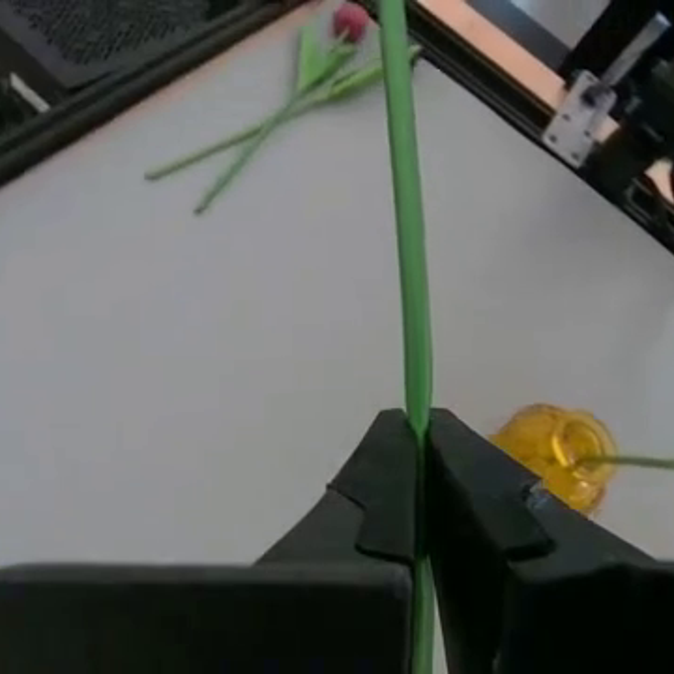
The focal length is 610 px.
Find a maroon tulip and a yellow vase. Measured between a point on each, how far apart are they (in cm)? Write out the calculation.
Maroon tulip: pixel (351, 29), depth ≈ 60.2 cm
Yellow vase: pixel (551, 437), depth ≈ 35.2 cm
Difference across the image ≈ 38.6 cm
Depth difference = 60.2 - 35.2 = 25.0 cm
Straight-line distance = √(difference across the image² + depth difference²) = √(38.6² + 25.0²) = 46.0 cm
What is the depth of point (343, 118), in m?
0.555
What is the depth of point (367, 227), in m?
0.504
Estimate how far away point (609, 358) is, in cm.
54.1
